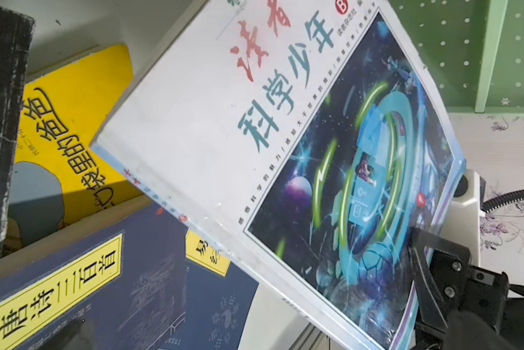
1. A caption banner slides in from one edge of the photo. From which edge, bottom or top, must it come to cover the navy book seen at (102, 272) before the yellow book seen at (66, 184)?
Bottom.
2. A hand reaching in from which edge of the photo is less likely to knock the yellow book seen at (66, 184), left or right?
Right.
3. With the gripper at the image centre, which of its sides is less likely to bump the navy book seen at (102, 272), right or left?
Right.
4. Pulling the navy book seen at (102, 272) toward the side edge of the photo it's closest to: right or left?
Left.
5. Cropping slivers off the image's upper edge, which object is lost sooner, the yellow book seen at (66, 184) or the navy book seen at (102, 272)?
The yellow book.
